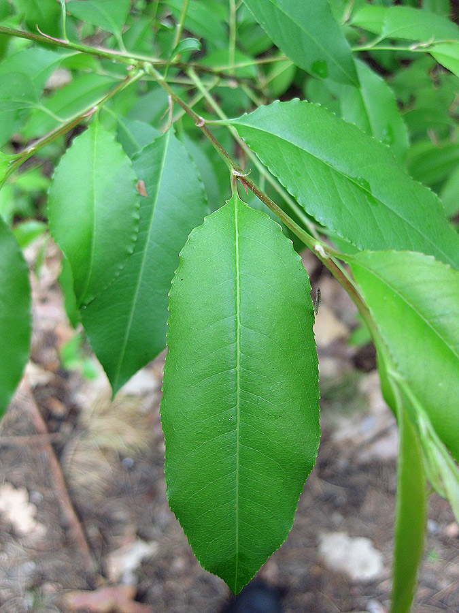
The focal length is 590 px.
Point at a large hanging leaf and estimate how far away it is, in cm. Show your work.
Pixel: (240, 390)
Endpoints: (234, 592), (237, 197)
Apparent size = √((237 − 234)² + (592 − 197)²) = 395 px
Real size ≈ 10.0 cm
Depth = focal length × real size / apparent size = 590 × 10.0 / 395 = 14.9 cm
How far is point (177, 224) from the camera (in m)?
0.177
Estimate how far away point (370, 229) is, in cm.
15.8
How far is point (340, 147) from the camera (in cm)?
16.2
